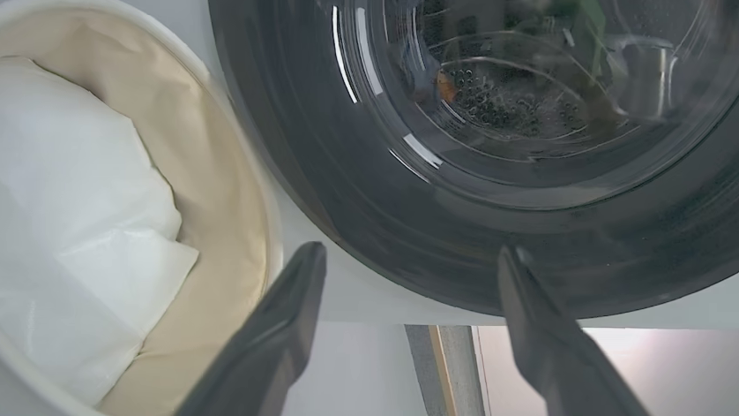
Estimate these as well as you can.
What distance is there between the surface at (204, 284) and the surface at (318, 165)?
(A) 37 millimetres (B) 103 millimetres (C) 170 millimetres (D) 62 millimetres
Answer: (C) 170 millimetres
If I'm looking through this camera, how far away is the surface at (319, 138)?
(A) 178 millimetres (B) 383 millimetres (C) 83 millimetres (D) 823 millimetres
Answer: (B) 383 millimetres
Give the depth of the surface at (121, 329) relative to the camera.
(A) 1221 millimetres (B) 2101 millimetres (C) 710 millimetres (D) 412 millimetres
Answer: (D) 412 millimetres
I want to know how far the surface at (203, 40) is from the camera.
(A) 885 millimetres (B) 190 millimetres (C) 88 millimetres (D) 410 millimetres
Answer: (D) 410 millimetres
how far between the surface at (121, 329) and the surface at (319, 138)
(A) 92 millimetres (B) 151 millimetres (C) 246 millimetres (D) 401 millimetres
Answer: (C) 246 millimetres
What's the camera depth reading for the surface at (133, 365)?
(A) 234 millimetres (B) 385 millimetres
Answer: (B) 385 millimetres
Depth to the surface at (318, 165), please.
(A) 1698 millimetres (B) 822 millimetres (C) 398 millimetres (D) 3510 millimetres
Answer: (C) 398 millimetres
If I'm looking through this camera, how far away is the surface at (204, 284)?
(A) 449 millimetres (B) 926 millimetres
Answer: (A) 449 millimetres
